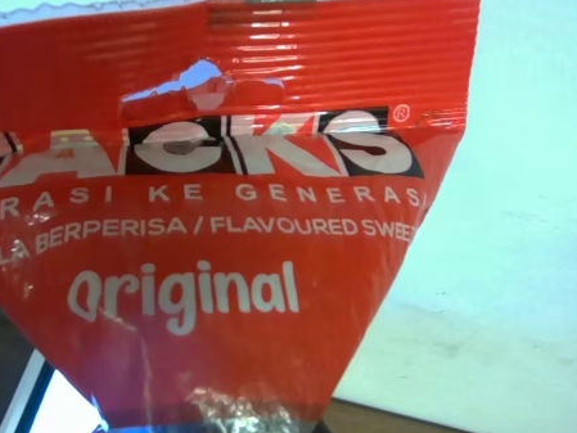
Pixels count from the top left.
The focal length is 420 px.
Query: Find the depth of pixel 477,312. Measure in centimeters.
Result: 22.2 cm.
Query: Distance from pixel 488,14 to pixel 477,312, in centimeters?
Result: 15.0 cm.
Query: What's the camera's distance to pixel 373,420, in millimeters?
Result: 306 mm.
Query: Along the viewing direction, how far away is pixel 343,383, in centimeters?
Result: 29.2 cm.
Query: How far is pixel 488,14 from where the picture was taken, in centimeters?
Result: 12.0 cm.
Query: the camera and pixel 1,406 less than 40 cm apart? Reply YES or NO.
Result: YES.
